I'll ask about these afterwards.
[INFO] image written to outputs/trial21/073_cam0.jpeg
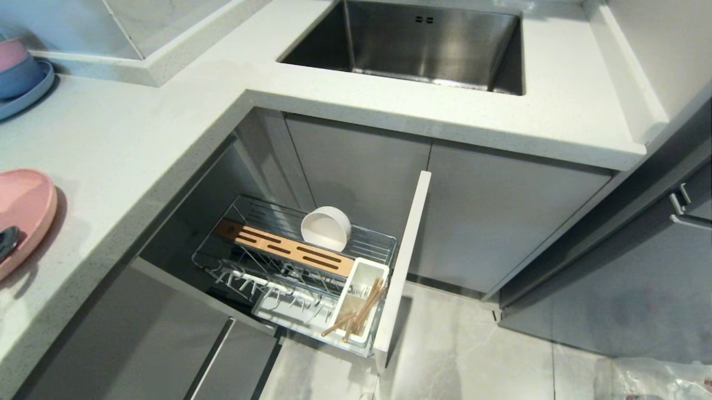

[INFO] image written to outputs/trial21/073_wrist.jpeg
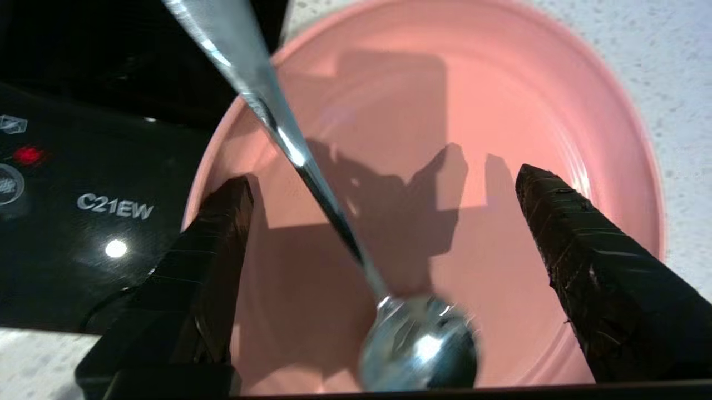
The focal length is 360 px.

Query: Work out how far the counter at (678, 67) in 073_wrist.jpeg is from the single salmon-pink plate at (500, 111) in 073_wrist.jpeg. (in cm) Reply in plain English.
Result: 11.5 cm
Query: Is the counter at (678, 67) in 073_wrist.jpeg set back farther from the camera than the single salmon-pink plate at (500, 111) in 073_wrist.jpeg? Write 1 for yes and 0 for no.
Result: 1
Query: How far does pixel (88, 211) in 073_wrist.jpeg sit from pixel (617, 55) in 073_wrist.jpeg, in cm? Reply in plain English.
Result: Roughly 23.8 cm.
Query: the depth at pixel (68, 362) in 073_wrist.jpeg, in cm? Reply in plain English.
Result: 12.2 cm, roughly.
